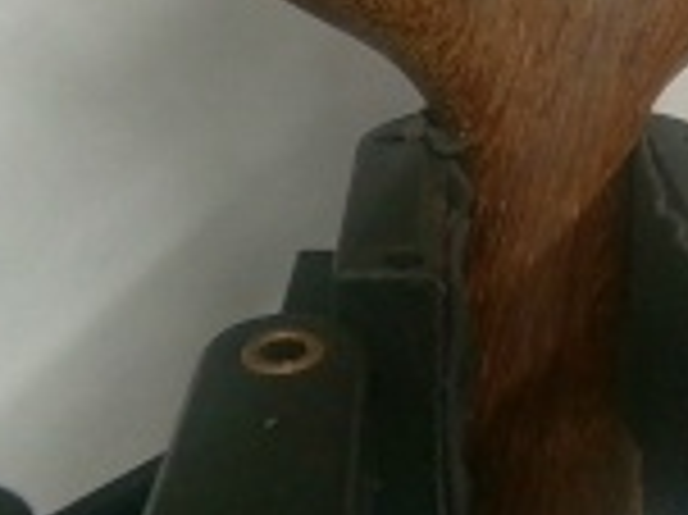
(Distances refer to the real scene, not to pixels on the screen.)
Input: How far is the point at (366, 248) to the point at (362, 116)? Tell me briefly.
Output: It comes to 9.1cm.
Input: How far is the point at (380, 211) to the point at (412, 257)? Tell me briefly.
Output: It comes to 0.8cm.
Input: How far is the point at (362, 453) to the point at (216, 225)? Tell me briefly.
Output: It comes to 10.2cm.
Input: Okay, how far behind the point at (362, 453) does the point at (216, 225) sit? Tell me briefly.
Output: 9.9cm more distance.
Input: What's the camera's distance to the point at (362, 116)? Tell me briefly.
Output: It's roughly 16.6cm from the lens.
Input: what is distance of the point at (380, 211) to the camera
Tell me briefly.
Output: About 8.2cm from the camera.
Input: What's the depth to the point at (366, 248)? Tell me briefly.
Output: I'd say 7.7cm.
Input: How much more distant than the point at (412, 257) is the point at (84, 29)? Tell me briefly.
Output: I'd say 9.4cm.
